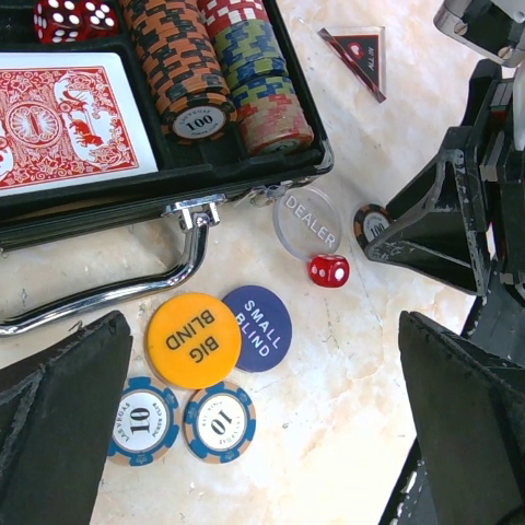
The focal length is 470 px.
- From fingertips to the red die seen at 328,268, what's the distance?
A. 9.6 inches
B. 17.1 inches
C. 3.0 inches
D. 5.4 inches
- D.
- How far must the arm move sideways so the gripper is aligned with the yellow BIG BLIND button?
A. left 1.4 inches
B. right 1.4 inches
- A.
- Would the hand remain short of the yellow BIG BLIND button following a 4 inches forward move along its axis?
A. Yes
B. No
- B.
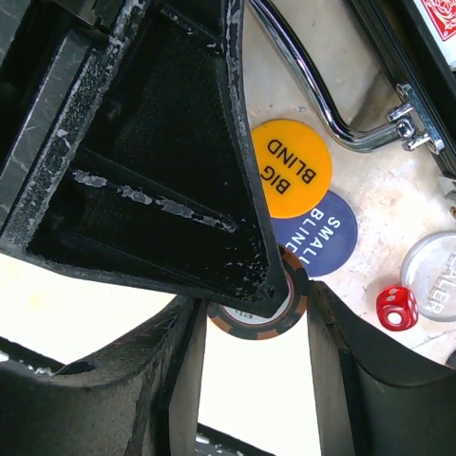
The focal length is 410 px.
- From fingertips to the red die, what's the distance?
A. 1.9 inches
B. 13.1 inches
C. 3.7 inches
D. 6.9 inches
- C.
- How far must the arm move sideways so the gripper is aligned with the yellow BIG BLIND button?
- right 0.6 inches
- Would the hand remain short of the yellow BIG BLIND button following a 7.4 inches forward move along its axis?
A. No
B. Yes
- A.
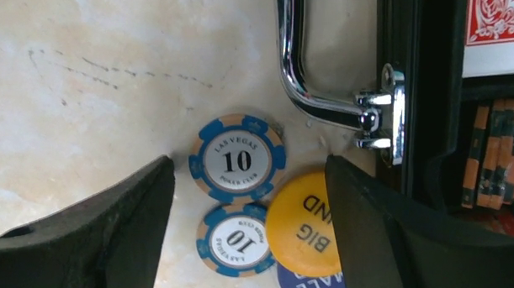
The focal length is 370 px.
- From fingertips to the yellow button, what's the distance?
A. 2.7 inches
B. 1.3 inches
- B.
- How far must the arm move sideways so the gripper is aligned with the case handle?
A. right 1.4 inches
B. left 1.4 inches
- A.
